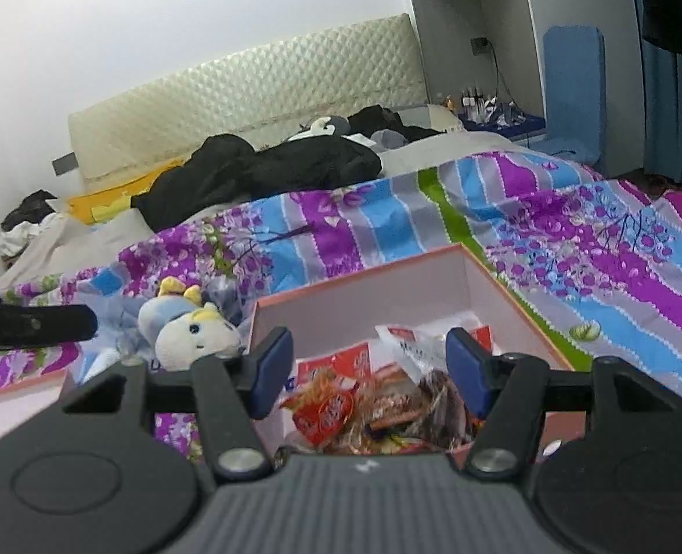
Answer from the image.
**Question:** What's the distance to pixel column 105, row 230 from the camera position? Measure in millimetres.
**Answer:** The z-distance from the camera to pixel column 105, row 230 is 1236 millimetres.

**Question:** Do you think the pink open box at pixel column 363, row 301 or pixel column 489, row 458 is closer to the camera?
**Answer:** Looking at the pink open box at pixel column 363, row 301 and pixel column 489, row 458, the camera sits closer to pixel column 489, row 458.

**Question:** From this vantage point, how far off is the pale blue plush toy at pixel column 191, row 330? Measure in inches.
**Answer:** From the viewpoint of this photo, the pale blue plush toy at pixel column 191, row 330 is 23.1 inches away.

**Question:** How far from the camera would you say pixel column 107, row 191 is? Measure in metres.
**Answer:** From the viewpoint of this photo, pixel column 107, row 191 is 1.890 metres away.

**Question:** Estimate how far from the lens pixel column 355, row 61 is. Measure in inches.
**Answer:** Seen from the camera, pixel column 355, row 61 lies at a depth of 74.9 inches.

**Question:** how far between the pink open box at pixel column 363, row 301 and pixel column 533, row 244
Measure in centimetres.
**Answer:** The 3D distance between the pink open box at pixel column 363, row 301 and pixel column 533, row 244 comes to 33.1 centimetres.

